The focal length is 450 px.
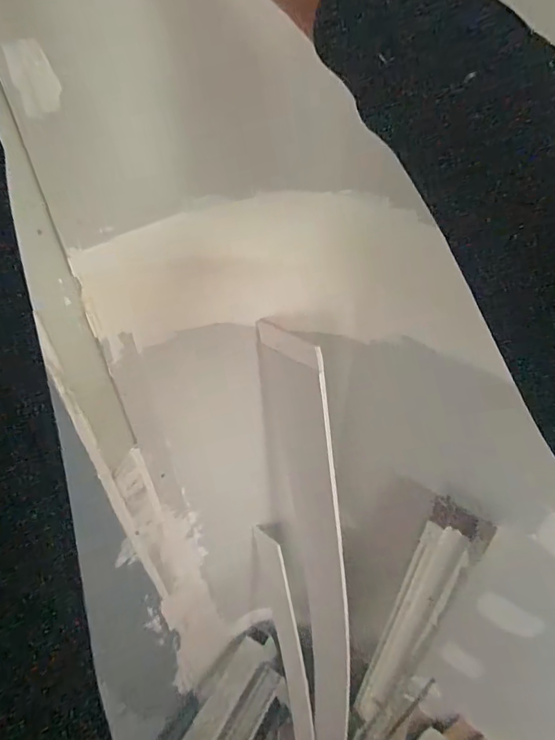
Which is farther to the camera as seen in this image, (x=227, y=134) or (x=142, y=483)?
(x=142, y=483)

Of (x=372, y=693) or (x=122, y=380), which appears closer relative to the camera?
(x=122, y=380)

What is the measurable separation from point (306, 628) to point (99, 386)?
0.854m

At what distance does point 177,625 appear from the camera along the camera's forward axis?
1113 millimetres

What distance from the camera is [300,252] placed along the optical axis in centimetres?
55.4

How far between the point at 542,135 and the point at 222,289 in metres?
0.416

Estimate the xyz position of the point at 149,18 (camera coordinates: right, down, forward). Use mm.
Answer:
(-111, -307, 391)

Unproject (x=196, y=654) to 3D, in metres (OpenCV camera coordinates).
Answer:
(-0.220, 0.769, 1.212)

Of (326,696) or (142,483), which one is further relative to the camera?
(326,696)

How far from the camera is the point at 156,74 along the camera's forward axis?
0.419 metres

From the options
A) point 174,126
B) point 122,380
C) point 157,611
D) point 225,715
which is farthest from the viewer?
point 225,715

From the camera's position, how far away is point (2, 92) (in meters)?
0.359

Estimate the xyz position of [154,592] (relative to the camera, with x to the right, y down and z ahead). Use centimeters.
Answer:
(-25.3, 46.1, 92.8)

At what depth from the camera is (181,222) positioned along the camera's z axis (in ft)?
1.685

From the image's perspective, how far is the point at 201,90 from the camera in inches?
17.30

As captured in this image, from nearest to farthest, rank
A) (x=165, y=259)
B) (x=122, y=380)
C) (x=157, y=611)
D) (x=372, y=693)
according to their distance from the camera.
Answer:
(x=165, y=259), (x=122, y=380), (x=157, y=611), (x=372, y=693)

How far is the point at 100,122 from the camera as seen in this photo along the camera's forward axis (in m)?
0.419

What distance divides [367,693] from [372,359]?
0.945 meters

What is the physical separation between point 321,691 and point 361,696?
10.7cm

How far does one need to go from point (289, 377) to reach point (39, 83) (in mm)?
453

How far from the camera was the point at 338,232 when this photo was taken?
53.1 centimetres

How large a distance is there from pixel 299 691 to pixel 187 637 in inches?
14.08

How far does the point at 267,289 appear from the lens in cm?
59.1
